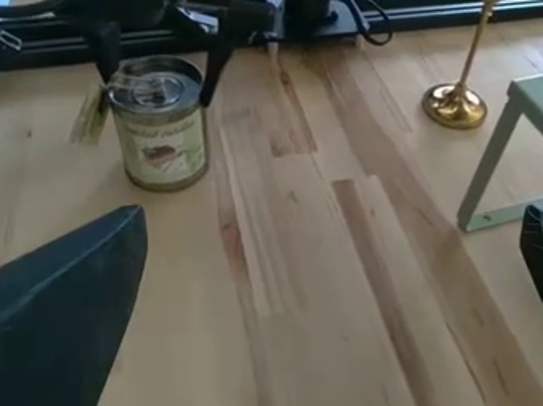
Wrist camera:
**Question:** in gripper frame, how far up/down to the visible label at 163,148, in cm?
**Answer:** down: 10.7 cm

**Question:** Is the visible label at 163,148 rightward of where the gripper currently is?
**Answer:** no

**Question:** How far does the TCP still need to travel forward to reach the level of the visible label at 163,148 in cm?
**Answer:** 30.5 cm

